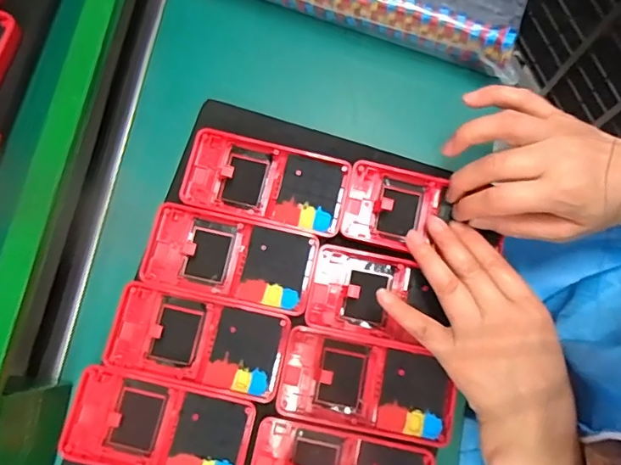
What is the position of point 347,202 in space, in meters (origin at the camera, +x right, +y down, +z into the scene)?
(0.029, -0.023, 0.378)

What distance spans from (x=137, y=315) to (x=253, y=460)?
132 millimetres

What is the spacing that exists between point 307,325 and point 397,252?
0.281 ft

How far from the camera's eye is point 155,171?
0.446 m

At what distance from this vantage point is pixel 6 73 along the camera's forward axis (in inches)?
11.23

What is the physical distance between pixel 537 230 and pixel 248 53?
282mm

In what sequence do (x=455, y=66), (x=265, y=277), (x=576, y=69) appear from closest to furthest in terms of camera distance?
(x=265, y=277)
(x=455, y=66)
(x=576, y=69)

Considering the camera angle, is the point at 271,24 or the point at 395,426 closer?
the point at 395,426

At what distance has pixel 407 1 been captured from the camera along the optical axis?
38.5cm

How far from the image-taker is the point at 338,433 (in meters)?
0.333

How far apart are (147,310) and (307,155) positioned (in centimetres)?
16.7

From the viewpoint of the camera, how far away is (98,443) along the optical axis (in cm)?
33.7

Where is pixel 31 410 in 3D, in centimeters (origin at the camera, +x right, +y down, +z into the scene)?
(-16.9, 10.8, 29.7)

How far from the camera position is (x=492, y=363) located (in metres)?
0.316

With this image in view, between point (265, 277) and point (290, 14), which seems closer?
point (265, 277)

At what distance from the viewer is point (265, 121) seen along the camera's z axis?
39.5cm

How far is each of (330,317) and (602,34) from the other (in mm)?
765

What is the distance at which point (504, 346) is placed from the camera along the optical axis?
317mm

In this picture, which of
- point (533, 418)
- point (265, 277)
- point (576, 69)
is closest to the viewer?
point (533, 418)

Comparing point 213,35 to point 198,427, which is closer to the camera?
point 198,427

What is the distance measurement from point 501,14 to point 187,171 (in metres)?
0.274

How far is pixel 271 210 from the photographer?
371 mm

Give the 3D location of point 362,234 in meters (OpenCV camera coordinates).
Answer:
(0.039, 0.002, 0.369)
